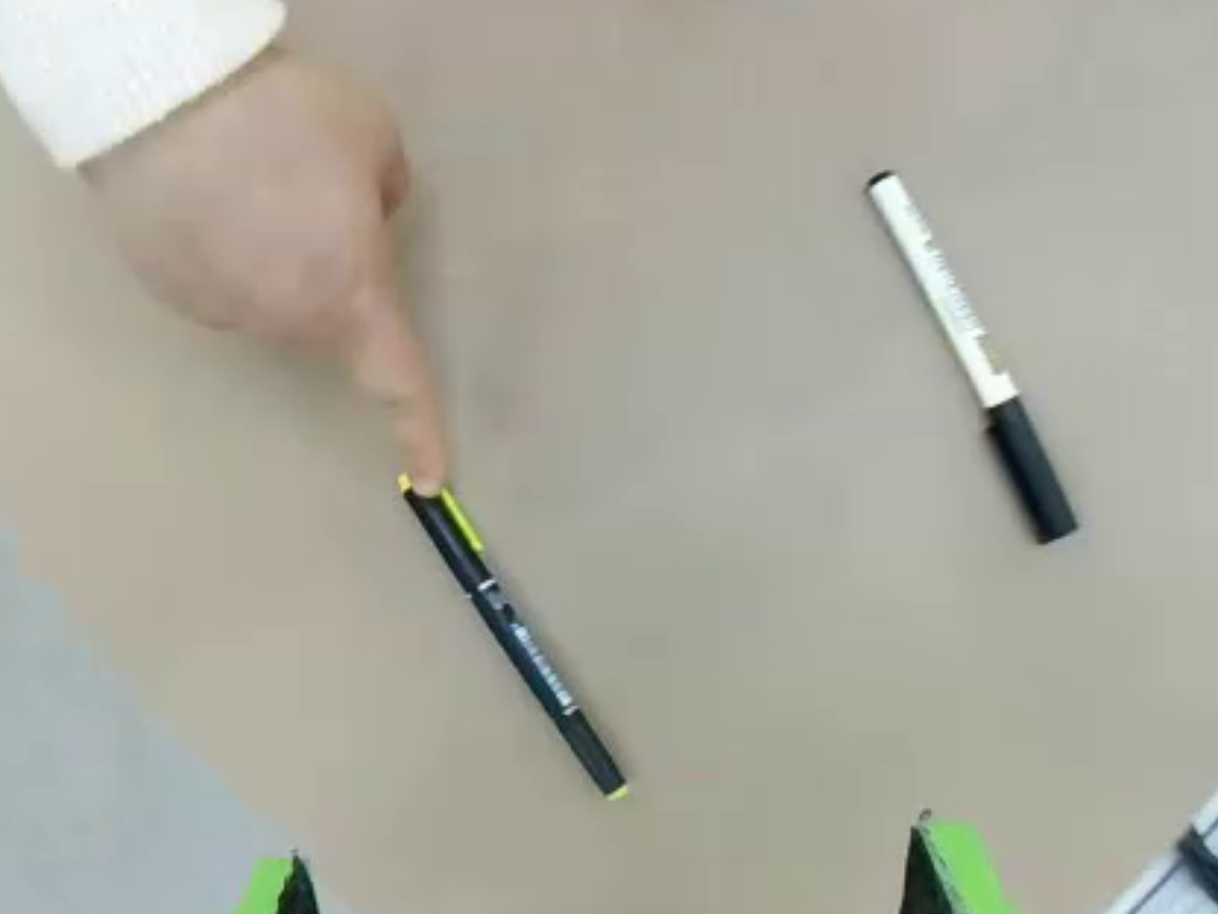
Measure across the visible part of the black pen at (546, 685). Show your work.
Real span ≈ 12.1 cm
Opposite edges: (429, 496), (616, 797)
Span in pixels = sqrt((616 - 429)^2 + (797 - 496)^2) = 354 px
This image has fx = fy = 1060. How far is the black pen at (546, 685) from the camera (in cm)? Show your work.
Depth = focal length * real span / span in pixels = 1060 * 12.1 / 354 = 36.2 cm
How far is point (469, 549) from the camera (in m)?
0.359
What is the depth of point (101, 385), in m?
0.384
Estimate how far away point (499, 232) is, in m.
0.360
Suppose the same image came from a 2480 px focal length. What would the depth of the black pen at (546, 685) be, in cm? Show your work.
Depth = focal length * real span / span in pixels = 2480 * 12.1 / 354 = 84.8 cm
